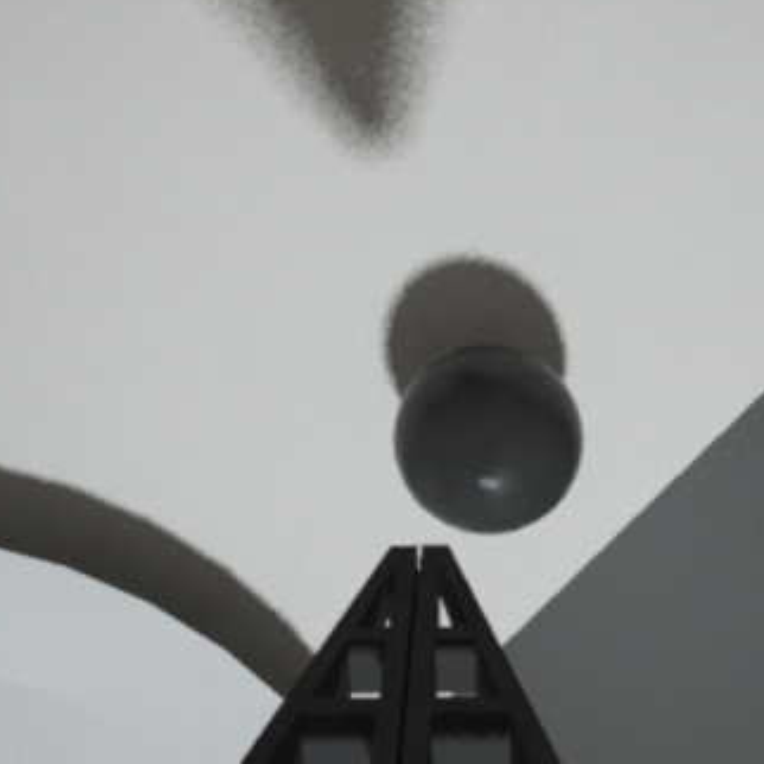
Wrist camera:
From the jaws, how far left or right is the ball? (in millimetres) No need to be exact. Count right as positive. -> 12
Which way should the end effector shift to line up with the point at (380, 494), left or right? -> left
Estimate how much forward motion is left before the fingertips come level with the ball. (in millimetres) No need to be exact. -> 52
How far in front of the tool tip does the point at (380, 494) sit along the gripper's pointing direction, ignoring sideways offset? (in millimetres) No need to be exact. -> 94
